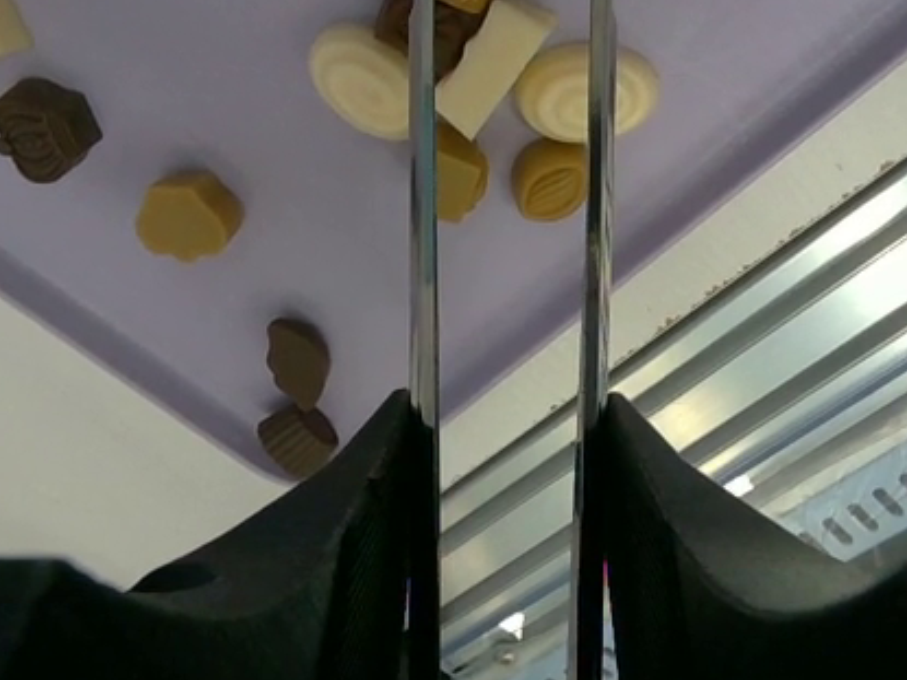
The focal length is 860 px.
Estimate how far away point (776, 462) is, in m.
0.311
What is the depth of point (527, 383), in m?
0.297
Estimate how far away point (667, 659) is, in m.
0.086
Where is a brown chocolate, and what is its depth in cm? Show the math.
Position in the image: (46, 125)
Edges: (11, 159), (74, 92)
Size in pixels = sqrt((74 - 11)^2 + (159 - 92)^2) = 92 px
True size: about 2.5 cm
Distance = focal length * true size / size in pixels = 860 * 2.5 / 92 = 23.4 cm
